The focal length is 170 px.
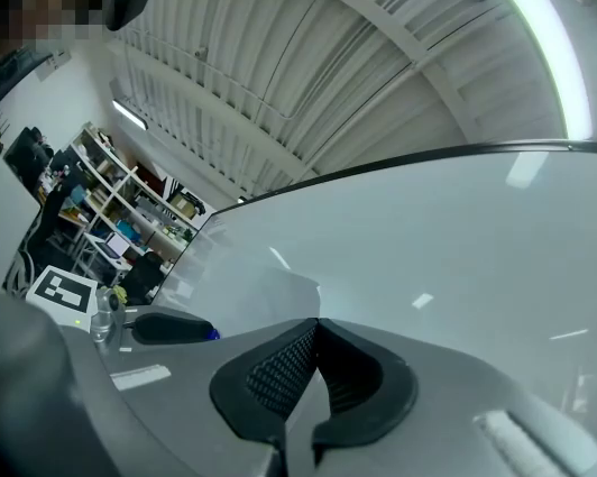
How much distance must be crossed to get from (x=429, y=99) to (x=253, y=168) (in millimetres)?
2187

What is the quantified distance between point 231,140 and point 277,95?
105.3 cm

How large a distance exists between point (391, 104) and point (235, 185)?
106.59 inches

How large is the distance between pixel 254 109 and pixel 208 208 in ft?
7.686

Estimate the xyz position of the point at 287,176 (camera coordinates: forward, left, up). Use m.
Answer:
(2.108, 0.145, 0.792)

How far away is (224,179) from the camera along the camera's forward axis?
2884 mm

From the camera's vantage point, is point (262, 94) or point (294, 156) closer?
point (262, 94)

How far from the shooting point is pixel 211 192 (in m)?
3.077

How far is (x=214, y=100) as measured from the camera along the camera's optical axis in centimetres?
148.1

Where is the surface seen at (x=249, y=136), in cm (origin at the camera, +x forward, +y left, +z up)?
(163.6, 54.0, 108.5)

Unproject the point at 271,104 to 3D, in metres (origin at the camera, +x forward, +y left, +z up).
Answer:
(1.335, 0.282, 1.236)

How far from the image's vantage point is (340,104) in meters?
1.067

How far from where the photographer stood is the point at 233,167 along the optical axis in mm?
2511

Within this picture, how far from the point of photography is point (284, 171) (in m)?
1.749

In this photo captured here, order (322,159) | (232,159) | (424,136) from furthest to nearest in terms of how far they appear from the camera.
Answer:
(232,159) > (322,159) > (424,136)

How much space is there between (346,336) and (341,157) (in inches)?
66.84

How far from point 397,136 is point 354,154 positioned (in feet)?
1.420

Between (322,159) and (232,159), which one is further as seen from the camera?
(232,159)

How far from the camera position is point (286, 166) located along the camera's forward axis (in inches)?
68.38

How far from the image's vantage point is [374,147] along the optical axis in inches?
49.25

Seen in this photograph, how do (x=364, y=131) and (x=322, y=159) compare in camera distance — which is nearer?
(x=364, y=131)

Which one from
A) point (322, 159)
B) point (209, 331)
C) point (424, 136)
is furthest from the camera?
point (322, 159)

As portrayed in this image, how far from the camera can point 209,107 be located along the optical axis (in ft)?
4.931
